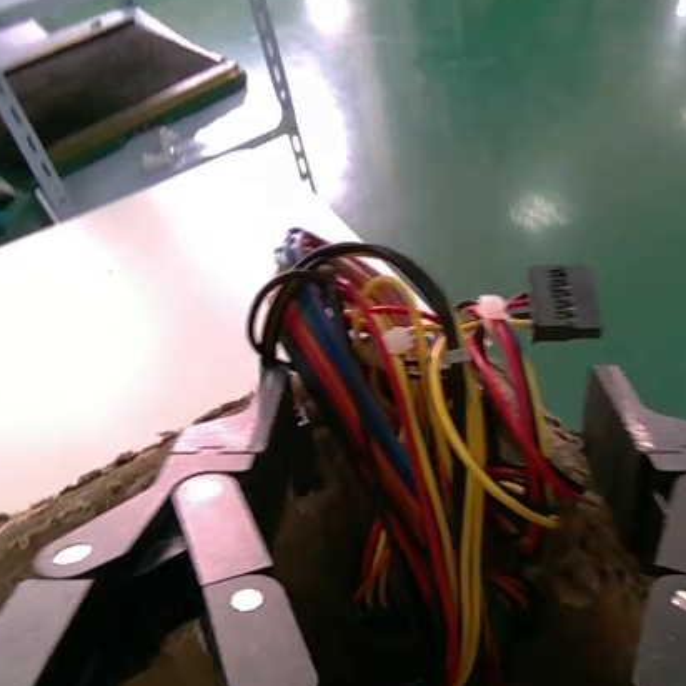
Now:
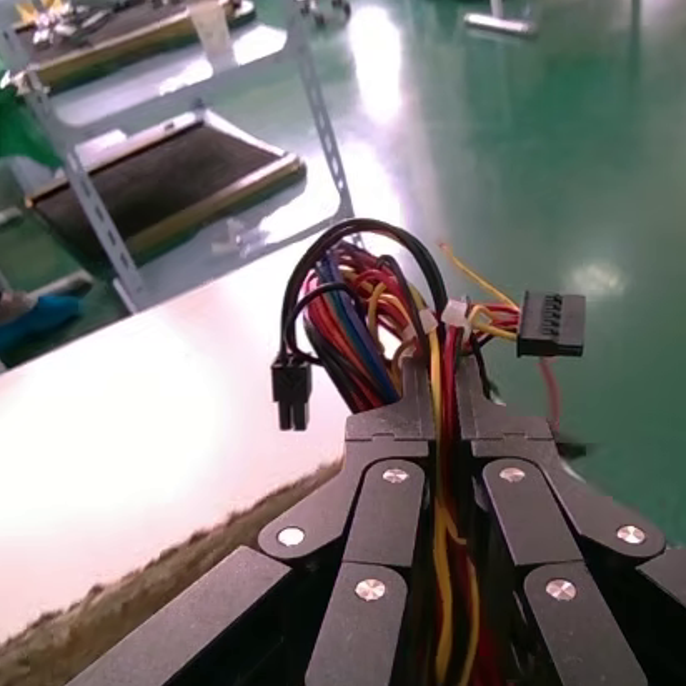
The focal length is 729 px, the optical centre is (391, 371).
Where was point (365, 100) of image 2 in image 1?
[311, 9]
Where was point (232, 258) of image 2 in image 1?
[164, 170]
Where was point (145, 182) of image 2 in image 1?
[68, 85]
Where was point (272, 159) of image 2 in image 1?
[209, 64]
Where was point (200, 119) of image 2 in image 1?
[130, 17]
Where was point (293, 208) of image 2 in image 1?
[232, 120]
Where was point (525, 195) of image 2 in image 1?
[473, 117]
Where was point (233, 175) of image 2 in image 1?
[166, 81]
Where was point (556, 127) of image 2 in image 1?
[507, 47]
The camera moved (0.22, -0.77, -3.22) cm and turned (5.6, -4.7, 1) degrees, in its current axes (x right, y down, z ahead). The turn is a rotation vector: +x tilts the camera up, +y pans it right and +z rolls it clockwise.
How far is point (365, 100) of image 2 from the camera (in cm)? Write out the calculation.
Same point in image 1: (311, 9)
Lens distortion: small
Corrected for the turn = (311, 9) rotated by (-5.6, 4.7, -1) degrees = (368, 97)
Parallax in x = 368 − 365 = 3 px, too small to triangulate
Estimated depth ≈ 312.8 cm
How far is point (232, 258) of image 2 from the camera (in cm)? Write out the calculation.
Same point in image 1: (164, 170)
Lens distortion: small
Corrected for the turn = (164, 170) rotated by (-5.6, 4.7, -1) degrees = (229, 252)
Parallax in y = 252 − 258 = -6 px, too small to triangulate
Estimated depth ≈ 149.8 cm
